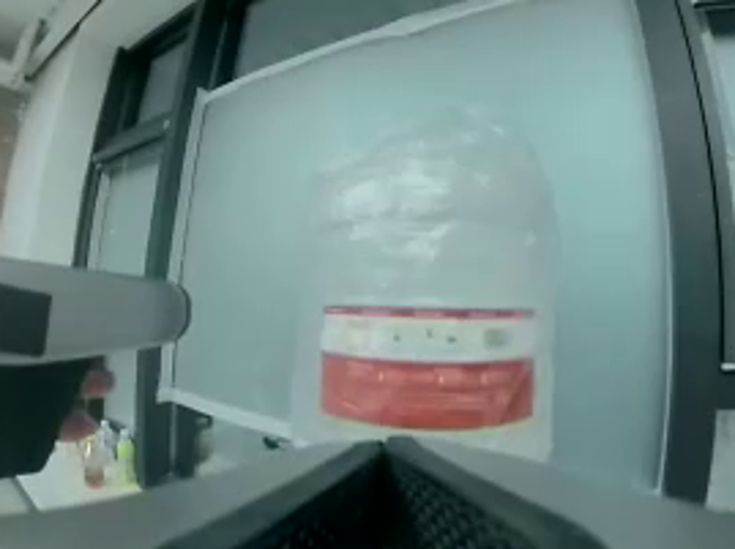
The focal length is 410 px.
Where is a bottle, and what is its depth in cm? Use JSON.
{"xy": [430, 282], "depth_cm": 32.1}
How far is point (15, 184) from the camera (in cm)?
212.9
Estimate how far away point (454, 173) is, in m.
0.332
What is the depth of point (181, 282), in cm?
147.3
